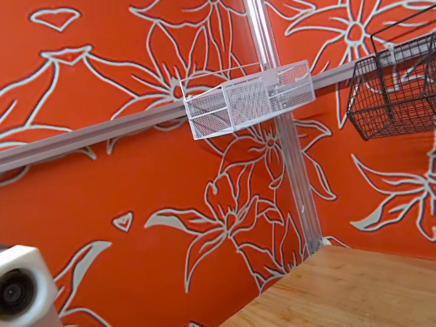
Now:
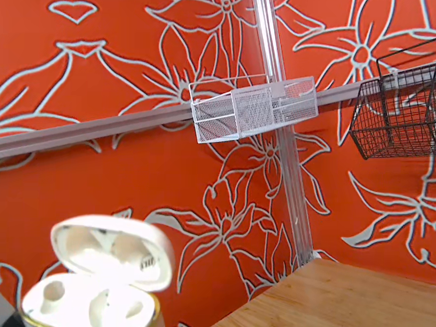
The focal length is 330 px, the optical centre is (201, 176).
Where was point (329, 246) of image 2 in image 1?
[338, 232]
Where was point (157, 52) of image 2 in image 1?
[145, 51]
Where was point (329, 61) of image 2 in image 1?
[323, 42]
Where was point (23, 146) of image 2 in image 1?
[17, 160]
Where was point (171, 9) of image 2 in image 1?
[156, 6]
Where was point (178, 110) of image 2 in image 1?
[171, 108]
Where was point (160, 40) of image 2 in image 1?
[147, 39]
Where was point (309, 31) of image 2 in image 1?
[300, 14]
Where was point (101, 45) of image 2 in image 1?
[87, 50]
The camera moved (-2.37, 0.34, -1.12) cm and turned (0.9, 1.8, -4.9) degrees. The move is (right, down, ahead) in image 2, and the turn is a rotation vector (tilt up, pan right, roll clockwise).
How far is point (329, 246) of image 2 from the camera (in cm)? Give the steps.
Match in image 1: (338, 232)
Lens distortion: small
Without the rotation = (338, 232) rotated by (-0.9, -1.8, 4.9) degrees = (321, 248)
Shift in x = 321 − 329 = -8 px, too small to triangulate
Depth by eye ≈ 88.6 cm
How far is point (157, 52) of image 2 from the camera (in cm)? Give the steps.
Match in image 1: (145, 51)
Lens distortion: small, but non-square pixels can throw off triangulation
Depth by eye ≈ 70.2 cm
